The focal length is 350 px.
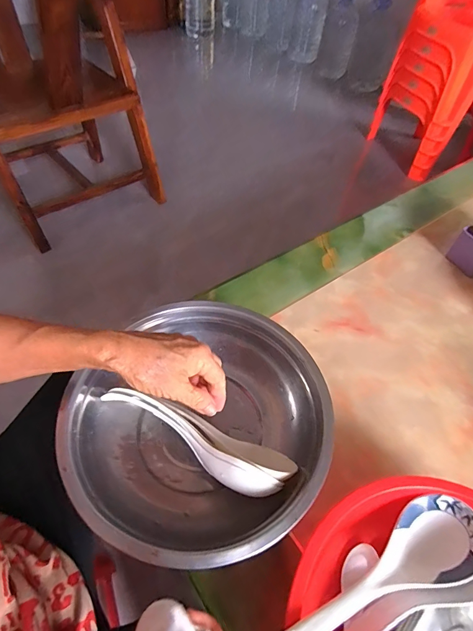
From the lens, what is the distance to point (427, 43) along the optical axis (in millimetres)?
1483

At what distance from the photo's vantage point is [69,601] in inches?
13.82

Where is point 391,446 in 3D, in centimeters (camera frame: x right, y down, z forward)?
(18.0, 15.2, 41.1)

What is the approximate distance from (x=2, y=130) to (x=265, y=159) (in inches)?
41.68

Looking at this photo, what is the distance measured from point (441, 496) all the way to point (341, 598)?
12.8cm

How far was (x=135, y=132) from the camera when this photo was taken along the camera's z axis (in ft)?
4.310

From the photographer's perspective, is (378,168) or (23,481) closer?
(23,481)

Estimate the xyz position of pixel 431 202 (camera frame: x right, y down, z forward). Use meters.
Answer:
(0.402, -0.233, 0.733)

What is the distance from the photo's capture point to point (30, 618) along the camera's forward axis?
303 millimetres

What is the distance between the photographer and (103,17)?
109.4 centimetres

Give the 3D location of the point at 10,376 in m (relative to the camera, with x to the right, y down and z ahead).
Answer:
(-0.199, 0.053, 0.311)

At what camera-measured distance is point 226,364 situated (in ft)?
1.468

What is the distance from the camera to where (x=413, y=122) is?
1.885m

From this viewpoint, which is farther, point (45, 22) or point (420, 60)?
point (420, 60)

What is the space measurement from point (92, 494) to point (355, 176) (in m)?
2.177

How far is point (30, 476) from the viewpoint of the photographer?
1.740ft

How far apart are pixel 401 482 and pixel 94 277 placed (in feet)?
4.039

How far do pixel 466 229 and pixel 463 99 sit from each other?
122.6 centimetres

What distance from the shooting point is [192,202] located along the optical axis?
1503 millimetres

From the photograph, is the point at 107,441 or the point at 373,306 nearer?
the point at 107,441

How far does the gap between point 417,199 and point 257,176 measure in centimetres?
98.7

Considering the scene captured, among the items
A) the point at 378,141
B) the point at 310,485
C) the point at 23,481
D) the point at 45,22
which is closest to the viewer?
the point at 310,485

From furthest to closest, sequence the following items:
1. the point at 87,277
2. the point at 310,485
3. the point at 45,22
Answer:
the point at 87,277
the point at 45,22
the point at 310,485
